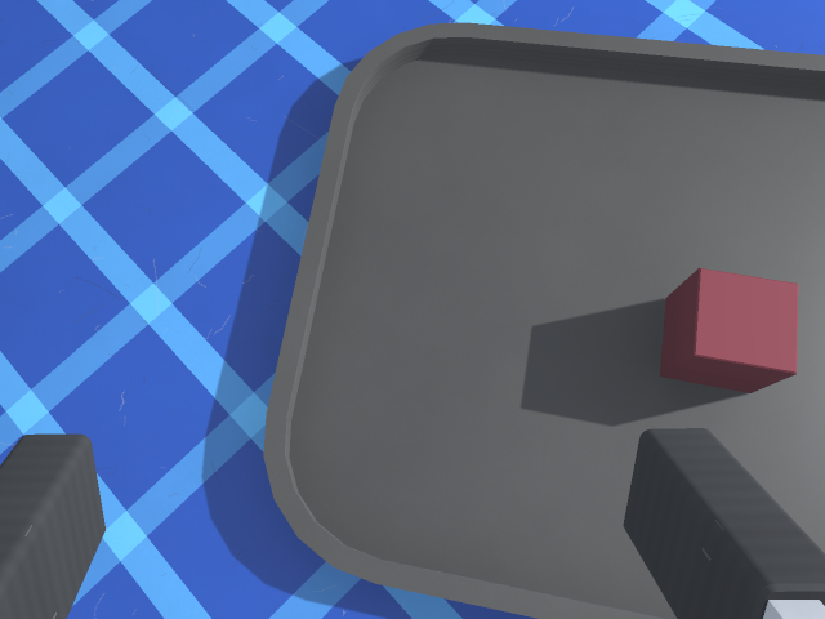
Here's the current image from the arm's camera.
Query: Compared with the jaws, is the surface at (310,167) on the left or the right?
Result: Left
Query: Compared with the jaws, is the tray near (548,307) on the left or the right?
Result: Right
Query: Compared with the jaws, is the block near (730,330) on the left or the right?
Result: Right
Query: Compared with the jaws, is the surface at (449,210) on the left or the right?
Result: Right
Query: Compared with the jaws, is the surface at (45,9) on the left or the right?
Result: Left
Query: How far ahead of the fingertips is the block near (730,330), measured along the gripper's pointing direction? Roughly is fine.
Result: About 11 centimeters
